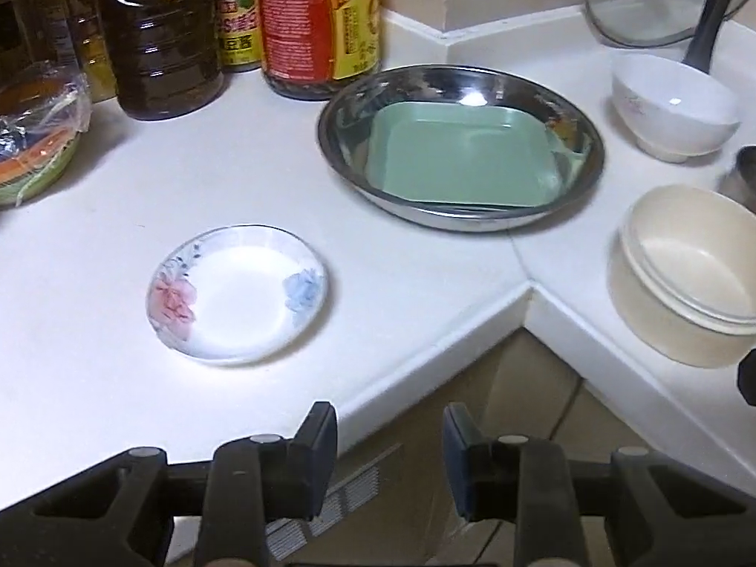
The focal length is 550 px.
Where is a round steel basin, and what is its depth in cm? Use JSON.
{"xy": [578, 137], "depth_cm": 40.4}
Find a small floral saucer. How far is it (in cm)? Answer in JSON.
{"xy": [240, 294], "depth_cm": 32.4}
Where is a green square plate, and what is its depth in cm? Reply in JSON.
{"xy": [463, 159], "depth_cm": 41.6}
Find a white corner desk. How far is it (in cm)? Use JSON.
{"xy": [58, 345], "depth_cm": 29.7}
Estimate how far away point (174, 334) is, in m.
0.29
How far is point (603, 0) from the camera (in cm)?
57.9
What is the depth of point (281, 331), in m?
0.30
